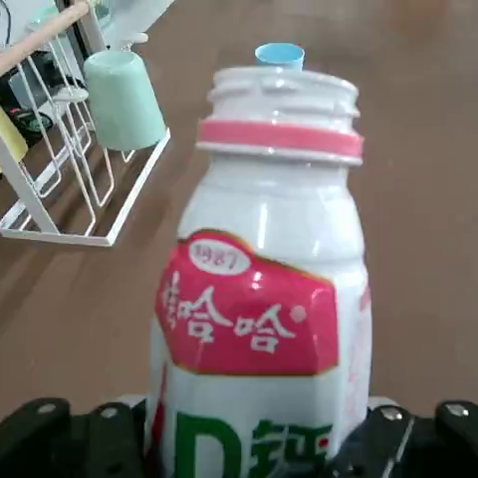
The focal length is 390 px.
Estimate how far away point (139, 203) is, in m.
0.476
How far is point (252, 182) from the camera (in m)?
0.081
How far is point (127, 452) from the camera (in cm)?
8.1
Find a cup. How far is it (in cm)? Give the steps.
Position in the image: (281, 56)
Endpoints: (255, 52), (304, 57)
Size in the image = √((304 - 255)² + (57 - 52)²) = 49 px
Physical size ≈ 7.6 cm
Distance = focal length · physical size / size in the image = 390 · 7.6 / 49 = 60.5 cm
